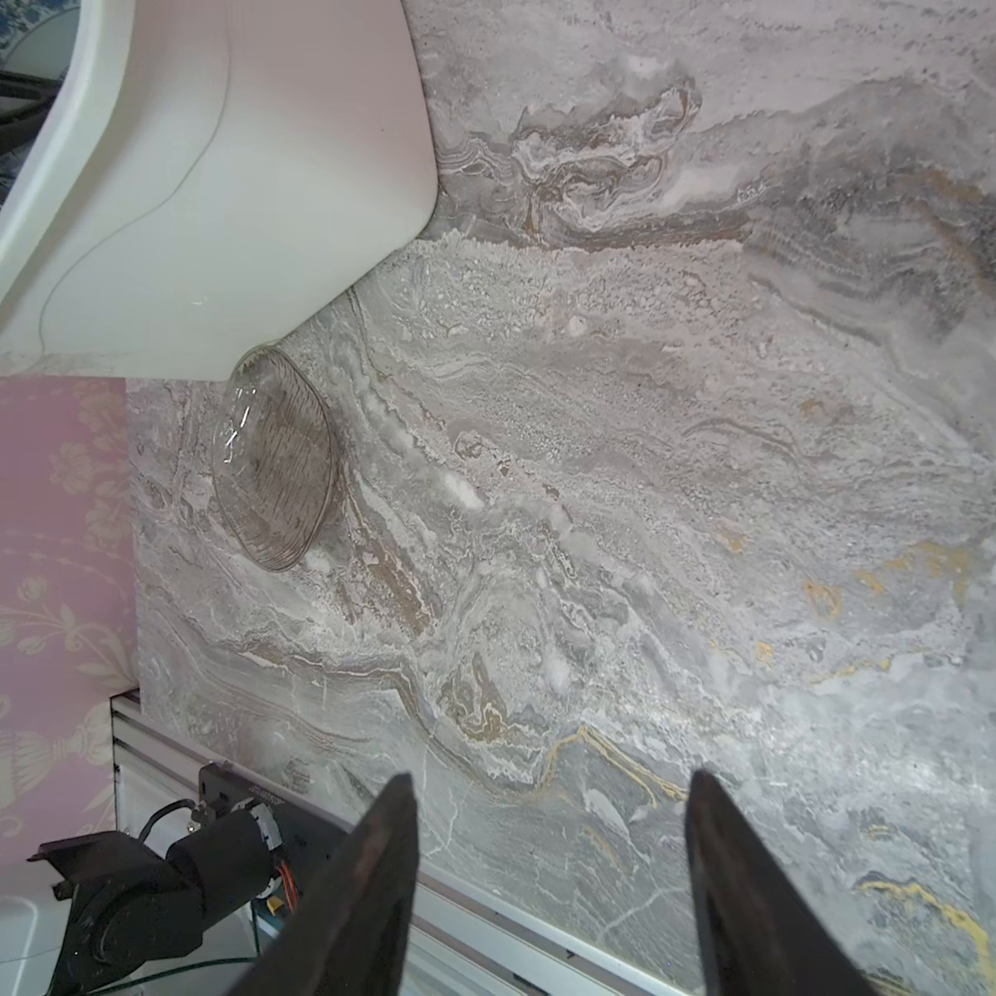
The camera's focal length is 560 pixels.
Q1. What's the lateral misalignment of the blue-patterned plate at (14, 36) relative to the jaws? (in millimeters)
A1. left 261

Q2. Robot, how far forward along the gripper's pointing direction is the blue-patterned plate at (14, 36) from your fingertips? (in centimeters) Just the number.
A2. 28.4

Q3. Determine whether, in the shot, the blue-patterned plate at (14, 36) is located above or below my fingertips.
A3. above

